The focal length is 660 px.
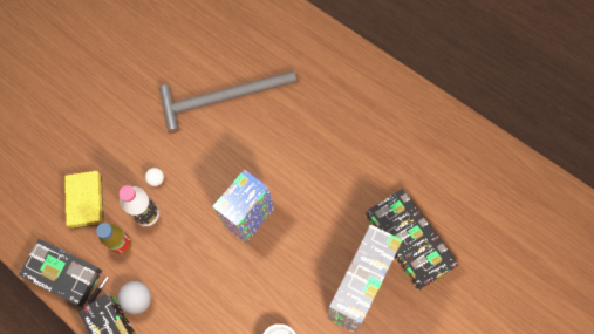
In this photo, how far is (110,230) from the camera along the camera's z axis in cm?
126.0

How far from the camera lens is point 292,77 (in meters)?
1.466

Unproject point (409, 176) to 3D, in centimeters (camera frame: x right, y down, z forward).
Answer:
(23.2, 2.1, 140.8)

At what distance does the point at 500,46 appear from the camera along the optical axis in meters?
2.274

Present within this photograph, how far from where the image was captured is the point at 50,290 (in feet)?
4.300

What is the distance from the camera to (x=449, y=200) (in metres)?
1.388

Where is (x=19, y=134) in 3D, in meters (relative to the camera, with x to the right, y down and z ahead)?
(-0.642, -0.076, 1.469)

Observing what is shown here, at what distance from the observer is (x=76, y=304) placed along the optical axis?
1300 mm

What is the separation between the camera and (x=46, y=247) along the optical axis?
1.340 meters

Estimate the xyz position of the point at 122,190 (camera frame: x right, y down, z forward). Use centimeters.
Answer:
(-33.9, 4.6, 125.0)

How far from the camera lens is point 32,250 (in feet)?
4.396

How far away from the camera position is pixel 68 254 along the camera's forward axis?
1334mm
